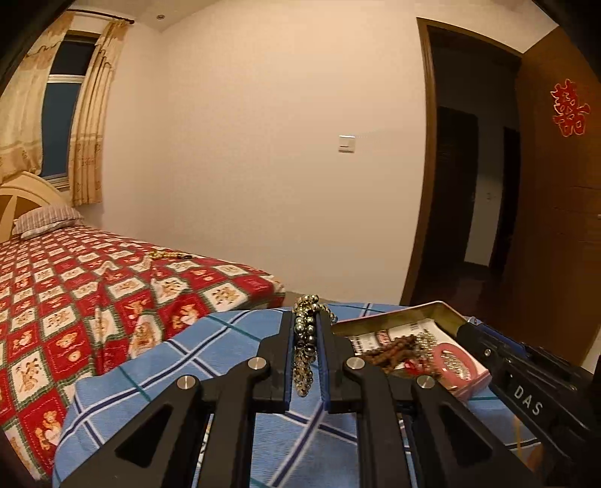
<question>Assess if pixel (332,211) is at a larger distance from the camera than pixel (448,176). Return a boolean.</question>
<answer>false</answer>
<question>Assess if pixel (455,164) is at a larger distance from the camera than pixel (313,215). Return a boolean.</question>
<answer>true</answer>
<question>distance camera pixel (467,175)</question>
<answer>approx. 2.20 m</answer>
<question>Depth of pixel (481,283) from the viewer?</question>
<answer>approx. 2.29 m</answer>
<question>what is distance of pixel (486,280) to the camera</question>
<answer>approx. 2.38 m</answer>
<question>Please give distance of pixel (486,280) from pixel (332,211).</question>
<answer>approx. 2.58 m</answer>
